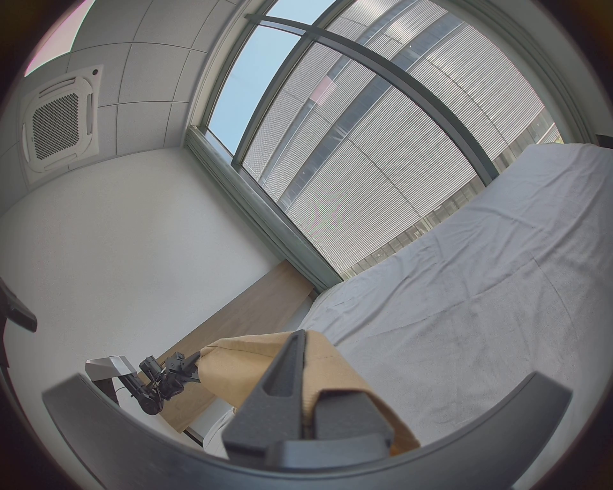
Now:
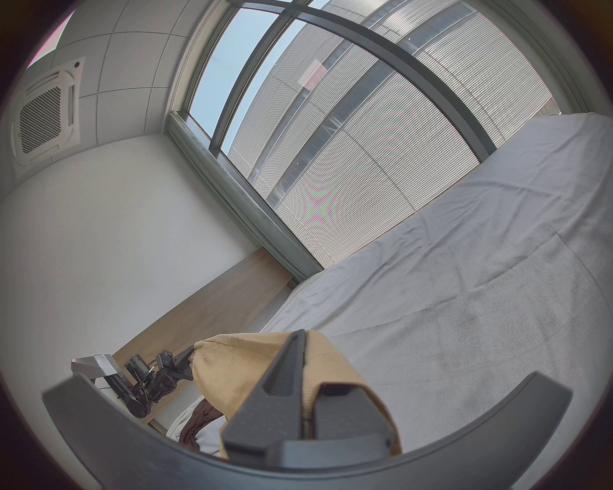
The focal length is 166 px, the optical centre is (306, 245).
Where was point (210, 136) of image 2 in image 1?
[232, 153]
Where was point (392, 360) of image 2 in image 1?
[423, 345]
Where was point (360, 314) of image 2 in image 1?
[392, 317]
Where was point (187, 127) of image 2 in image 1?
[208, 142]
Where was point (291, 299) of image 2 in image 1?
[316, 307]
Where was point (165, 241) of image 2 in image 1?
[195, 254]
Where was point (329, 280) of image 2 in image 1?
[354, 290]
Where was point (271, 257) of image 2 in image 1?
[294, 269]
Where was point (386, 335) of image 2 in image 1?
[417, 330]
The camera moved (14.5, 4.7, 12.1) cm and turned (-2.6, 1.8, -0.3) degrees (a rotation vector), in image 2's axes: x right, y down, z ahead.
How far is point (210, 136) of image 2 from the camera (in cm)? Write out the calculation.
In image 1: (232, 153)
Lens distortion: too large to triangulate
Depth by eye ≈ 148.5 cm
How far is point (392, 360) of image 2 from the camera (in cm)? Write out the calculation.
In image 1: (423, 345)
Lens distortion: too large to triangulate
Depth by eye ≈ 23.8 cm
